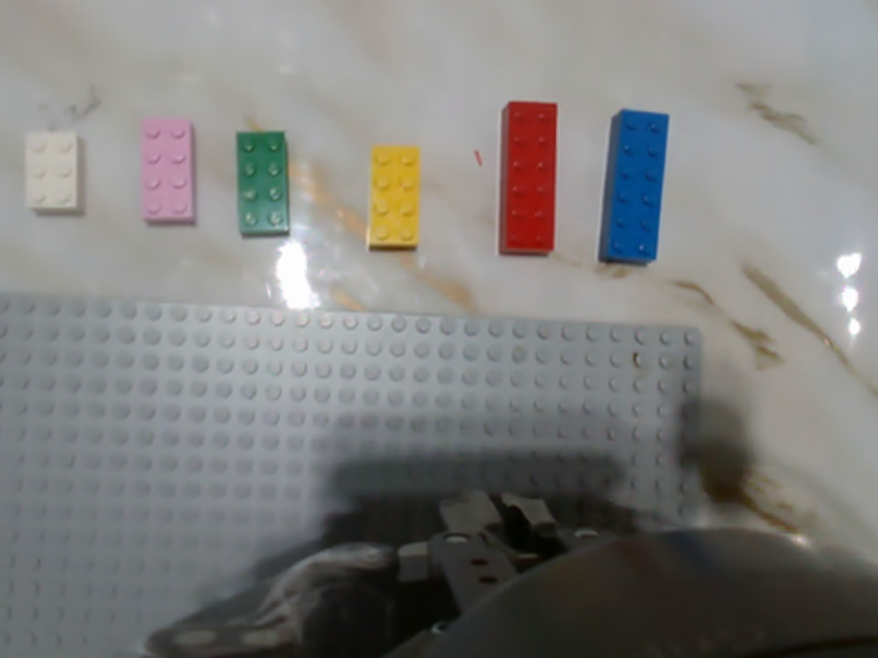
1. Please check if the blue brick at (x=635, y=167)'s width goes beyond 1.2 inches. (Y/N)
N
2. Estimate the distance that separates the blue brick at (x=635, y=167) and the baseplate at (x=46, y=463). I need it in inches. Leave out the unit.
8.4
3. What's the overall length of the blue brick at (x=635, y=167) in inches? Leave out the unit.
2.0
